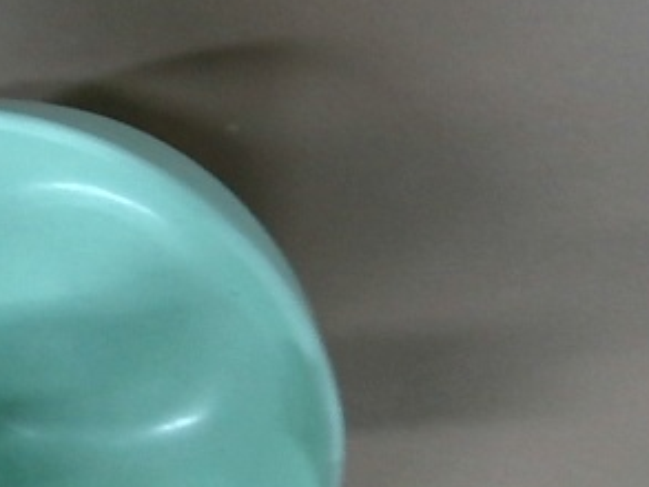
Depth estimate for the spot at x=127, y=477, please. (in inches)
8 inches.

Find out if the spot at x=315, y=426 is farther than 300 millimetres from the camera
no

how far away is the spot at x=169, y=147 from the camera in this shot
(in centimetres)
I'd say 19 centimetres.

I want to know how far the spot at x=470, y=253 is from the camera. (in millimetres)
Approximately 201 millimetres.

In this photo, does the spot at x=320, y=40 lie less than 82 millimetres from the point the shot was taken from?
no

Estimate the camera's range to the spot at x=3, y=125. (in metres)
Roughly 0.15 metres from the viewpoint.

